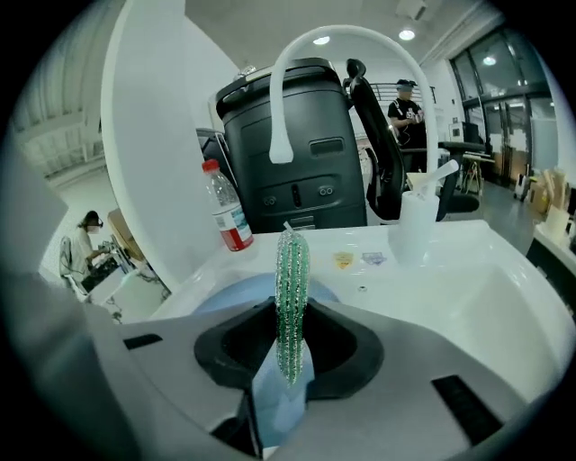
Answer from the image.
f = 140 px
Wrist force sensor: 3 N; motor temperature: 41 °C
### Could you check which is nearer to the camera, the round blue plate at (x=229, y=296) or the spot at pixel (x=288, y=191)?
the round blue plate at (x=229, y=296)

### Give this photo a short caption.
Gripper at a white sink

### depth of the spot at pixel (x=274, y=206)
about 56.5 cm

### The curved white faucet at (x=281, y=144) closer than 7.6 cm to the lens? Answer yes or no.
no

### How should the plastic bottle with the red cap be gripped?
Grip it gently around the body so the plastic doesn't get crushed.

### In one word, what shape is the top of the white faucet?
Curved

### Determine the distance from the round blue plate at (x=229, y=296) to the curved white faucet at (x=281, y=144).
about 26.5 cm

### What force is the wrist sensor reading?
The wrist force sensor reads 3 N.

